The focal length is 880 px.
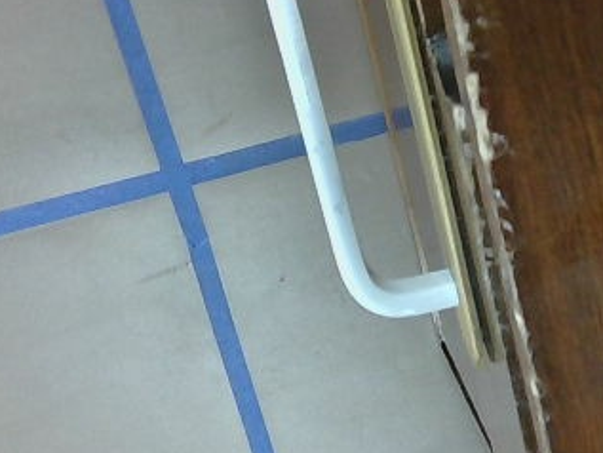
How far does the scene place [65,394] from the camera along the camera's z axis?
41.9 cm

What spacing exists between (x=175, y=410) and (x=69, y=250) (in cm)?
9.0

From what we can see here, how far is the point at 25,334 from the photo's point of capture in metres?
0.411

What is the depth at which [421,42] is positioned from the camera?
192 mm

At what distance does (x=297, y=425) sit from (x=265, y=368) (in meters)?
0.034

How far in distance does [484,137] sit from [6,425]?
31.7 cm

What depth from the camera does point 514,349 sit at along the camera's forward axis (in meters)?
0.199

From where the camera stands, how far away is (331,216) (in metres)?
0.244

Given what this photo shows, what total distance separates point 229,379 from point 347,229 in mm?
195

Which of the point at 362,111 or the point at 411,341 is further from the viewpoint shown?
the point at 411,341

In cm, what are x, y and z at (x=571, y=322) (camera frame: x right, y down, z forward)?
(5.9, 2.1, 19.0)

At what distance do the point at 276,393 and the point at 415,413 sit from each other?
0.069 metres

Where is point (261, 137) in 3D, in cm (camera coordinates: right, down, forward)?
(-1.7, -3.9, 39.0)

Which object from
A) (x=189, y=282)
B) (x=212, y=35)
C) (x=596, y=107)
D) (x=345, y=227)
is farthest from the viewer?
(x=189, y=282)

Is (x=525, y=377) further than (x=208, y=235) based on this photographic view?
No

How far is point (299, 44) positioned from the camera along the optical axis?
229 millimetres

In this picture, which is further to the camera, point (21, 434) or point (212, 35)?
point (21, 434)

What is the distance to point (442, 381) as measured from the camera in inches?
16.74

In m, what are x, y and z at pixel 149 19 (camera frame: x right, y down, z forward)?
(-0.063, -0.086, 0.376)

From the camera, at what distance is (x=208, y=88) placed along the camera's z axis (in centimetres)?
38.4

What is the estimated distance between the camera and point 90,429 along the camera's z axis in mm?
424

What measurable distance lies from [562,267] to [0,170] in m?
0.277

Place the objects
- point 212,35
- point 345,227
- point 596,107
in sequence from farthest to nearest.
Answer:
point 212,35 > point 345,227 > point 596,107
